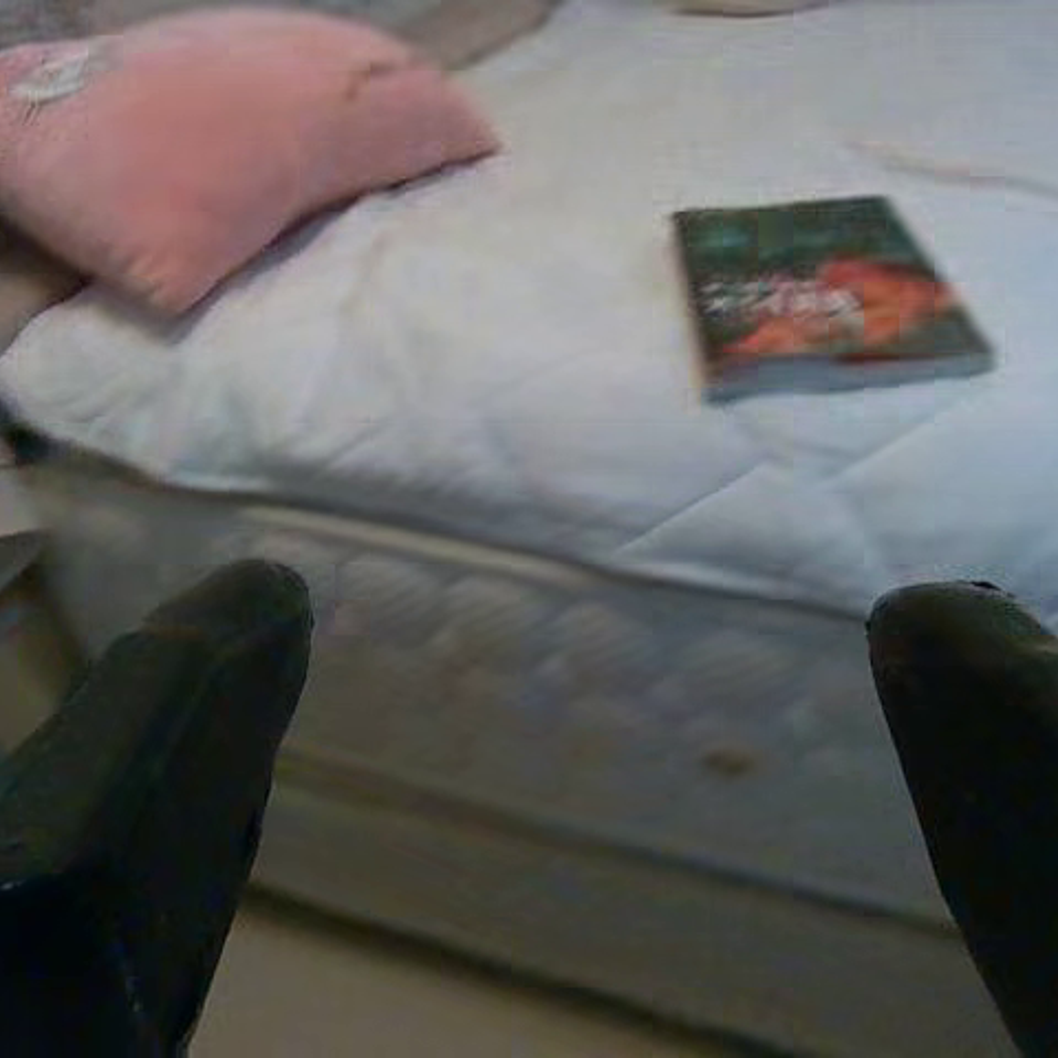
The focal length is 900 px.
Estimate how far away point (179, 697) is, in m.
0.07
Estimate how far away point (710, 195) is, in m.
0.66
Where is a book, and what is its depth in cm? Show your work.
Pixel: (827, 289)
Opposite edges: (689, 307), (948, 283)
Size in the image = √((948 − 689)² + (307 − 283)²) = 260 px
Actual size ≈ 14.6 cm
Distance from the camera = focal length × actual size ÷ size in the image = 900 × 14.6 ÷ 260 = 50.5 cm
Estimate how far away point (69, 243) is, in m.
0.58
